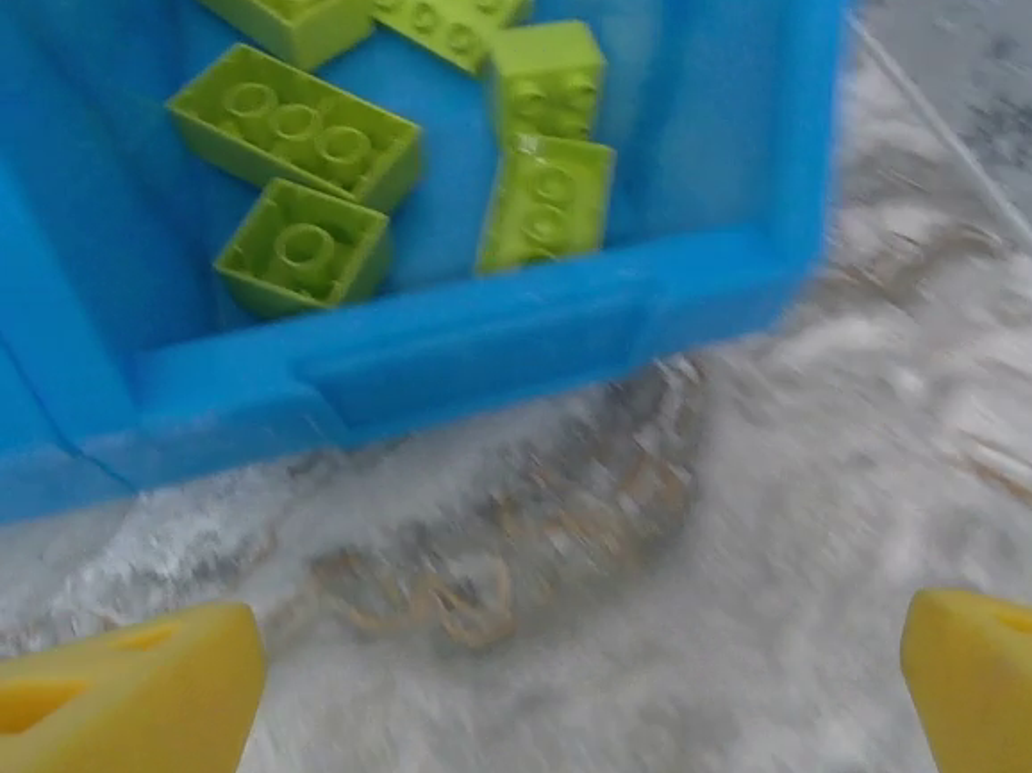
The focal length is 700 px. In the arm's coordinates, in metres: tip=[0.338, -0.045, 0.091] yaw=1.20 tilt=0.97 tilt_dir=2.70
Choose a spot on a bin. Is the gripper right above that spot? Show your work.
Bin: at (152, 382)
Spot straight below the gripper: (551, 686)
Offset right in the image ≈ -0.074 m
Offset up in the image ≈ 0.044 m
Image right, in the arm's axes = (cos(yaw), sin(yaw)) = (cos(1.20), sin(1.20)) = (0.362, 0.932)
Image up, in the arm's axes = (-sin(yaw), cos(yaw)) = (-0.932, 0.362)
Move = offset right × image right + offset up × image up = -0.074 × (0.362, 0.932) + 0.044 × (-0.932, 0.362) = (-0.068, -0.053) m
New position = tip + move = (0.338, -0.045) + (-0.068, -0.053) = (0.270, -0.098) m
Length of the move = √((-0.068)² + (-0.053)²) = 0.086 m
Lined up (within 0.02 m)? 0.086 ≥ 0.02, so no
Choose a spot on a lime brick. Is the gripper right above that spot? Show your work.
Lime brick: at (554, 182)
Spot straight below the gripper: (551, 686)
Offset right in the image ≈ -0.001 m
Offset up in the image ≈ 0.137 m
Image right, in the arm's axes = (cos(yaw), sin(yaw)) = (cos(1.20), sin(1.20)) = (0.362, 0.932)
Image up, in the arm's axes = (-sin(yaw), cos(yaw)) = (-0.932, 0.362)
Move = offset right × image right + offset up × image up = -0.001 × (0.362, 0.932) + 0.137 × (-0.932, 0.362) = (-0.128, 0.049) m
New position = tip + move = (0.338, -0.045) + (-0.128, 0.049) = (0.210, 0.004) m
Length of the move = √((-0.128)² + 0.049²) = 0.137 m
Lined up (within 0.02 m)? 0.137 ≥ 0.02, so no
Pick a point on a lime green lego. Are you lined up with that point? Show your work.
Lime green lego: at (259, 116)
Spot straight below the gripper: (551, 686)
Offset right in the image ≈ -0.084 m
Offset up in the image ≈ 0.143 m
Image right, in the arm's axes = (cos(yaw), sin(yaw)) = (cos(1.20), sin(1.20)) = (0.362, 0.932)
Image up, in the arm's axes = (-sin(yaw), cos(yaw)) = (-0.932, 0.362)
Move = offset right × image right + offset up × image up = -0.084 × (0.362, 0.932) + 0.143 × (-0.932, 0.362) = (-0.164, -0.027) m
New position = tip + move = (0.338, -0.045) + (-0.164, -0.027) = (0.174, -0.072) m
Length of the move = √((-0.164)² + (-0.027)²) = 0.166 m
Lined up (within 0.02 m)? 0.166 ≥ 0.02, so no
